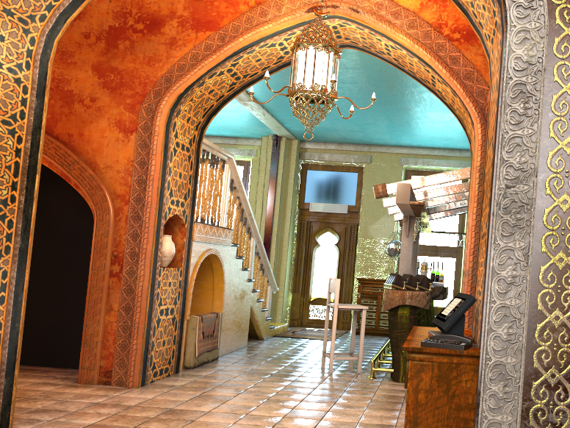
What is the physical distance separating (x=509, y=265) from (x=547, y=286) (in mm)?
282

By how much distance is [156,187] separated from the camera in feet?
24.9

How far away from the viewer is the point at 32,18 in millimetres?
5330

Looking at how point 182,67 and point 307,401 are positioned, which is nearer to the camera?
point 307,401

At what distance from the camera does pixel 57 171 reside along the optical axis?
7913mm

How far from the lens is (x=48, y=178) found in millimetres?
8857

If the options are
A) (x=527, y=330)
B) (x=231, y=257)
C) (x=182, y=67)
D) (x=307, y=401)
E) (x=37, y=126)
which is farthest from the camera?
(x=231, y=257)

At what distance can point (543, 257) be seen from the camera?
3.48m

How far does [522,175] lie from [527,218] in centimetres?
25

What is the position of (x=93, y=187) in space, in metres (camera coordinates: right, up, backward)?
(-2.12, 0.28, -7.74)

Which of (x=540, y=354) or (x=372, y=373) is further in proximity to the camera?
(x=372, y=373)

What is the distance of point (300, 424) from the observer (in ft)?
19.2

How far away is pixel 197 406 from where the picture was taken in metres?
6.55

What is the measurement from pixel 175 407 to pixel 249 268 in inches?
199

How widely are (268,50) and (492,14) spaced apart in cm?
418

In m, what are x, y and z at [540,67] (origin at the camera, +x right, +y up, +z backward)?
(1.47, 0.87, -3.50)

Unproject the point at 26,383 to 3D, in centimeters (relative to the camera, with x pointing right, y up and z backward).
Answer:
(-274, -188, -753)

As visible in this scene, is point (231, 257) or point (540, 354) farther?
point (231, 257)

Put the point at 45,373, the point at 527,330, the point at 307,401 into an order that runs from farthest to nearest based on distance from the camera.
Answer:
the point at 45,373 → the point at 307,401 → the point at 527,330

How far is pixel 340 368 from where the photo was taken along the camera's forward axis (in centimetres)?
916

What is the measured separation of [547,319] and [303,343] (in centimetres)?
899

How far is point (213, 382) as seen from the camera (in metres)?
7.88

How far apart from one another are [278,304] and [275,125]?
4.11m
